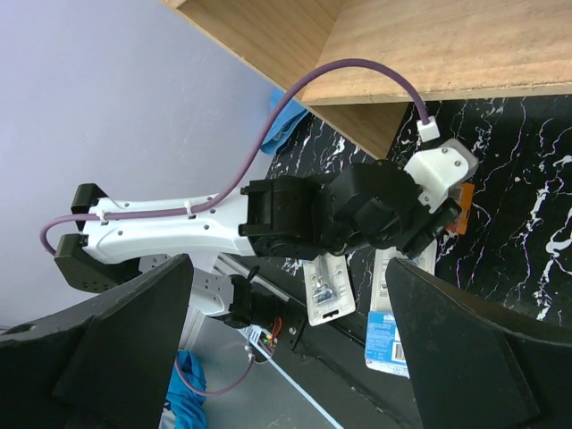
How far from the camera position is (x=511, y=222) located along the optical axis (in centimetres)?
44.5

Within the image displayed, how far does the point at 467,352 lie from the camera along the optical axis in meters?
0.079

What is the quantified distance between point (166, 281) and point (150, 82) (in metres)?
0.789

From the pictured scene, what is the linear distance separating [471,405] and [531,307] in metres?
0.405

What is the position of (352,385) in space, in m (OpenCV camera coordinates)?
(0.097, 0.257, 0.534)

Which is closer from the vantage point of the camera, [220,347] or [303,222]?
[303,222]

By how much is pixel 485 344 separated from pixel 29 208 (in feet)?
2.831

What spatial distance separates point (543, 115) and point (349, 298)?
15.09 inches

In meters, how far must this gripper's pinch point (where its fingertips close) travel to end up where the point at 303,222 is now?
0.204

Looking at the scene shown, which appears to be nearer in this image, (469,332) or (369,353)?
(469,332)

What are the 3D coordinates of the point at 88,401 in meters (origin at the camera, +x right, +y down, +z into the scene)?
(-0.044, 0.040, 0.075)

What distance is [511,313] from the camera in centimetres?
8.4

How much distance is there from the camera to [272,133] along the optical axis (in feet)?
2.989

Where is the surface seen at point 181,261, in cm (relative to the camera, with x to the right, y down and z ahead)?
(-4.2, 1.7, 13.7)

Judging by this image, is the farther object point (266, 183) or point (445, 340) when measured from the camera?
point (266, 183)

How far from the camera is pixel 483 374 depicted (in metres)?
0.073

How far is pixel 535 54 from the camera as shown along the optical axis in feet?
0.891

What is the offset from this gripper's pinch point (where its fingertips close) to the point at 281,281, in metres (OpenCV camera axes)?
(-0.014, 0.114, 0.598)

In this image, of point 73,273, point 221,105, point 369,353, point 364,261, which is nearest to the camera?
point 73,273

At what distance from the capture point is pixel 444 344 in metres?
0.091

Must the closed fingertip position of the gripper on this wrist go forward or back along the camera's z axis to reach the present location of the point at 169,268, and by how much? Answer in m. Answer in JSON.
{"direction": "back", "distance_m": 0.024}

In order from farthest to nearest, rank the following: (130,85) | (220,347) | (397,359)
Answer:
(220,347) → (130,85) → (397,359)

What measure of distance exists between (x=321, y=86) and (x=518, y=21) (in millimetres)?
243

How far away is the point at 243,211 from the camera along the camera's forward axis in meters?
0.361

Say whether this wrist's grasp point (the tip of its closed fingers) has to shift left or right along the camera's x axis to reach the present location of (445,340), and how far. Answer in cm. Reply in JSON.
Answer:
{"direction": "right", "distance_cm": 4.2}

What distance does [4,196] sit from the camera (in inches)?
27.02

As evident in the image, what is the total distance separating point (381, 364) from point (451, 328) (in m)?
0.451
